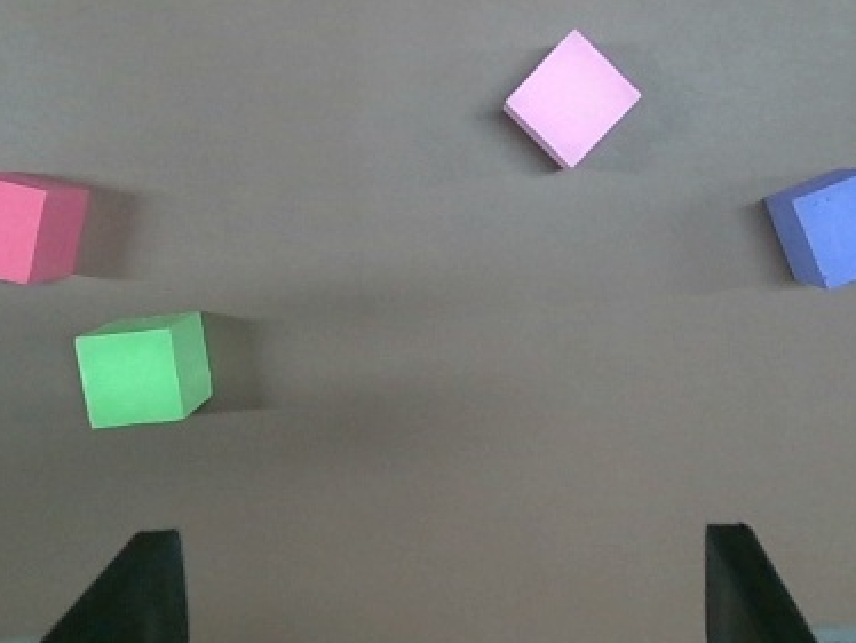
Q1. Is the gap between the fingertips and the purple block smaller than 7 inches? Reply YES or NO.
A1. NO

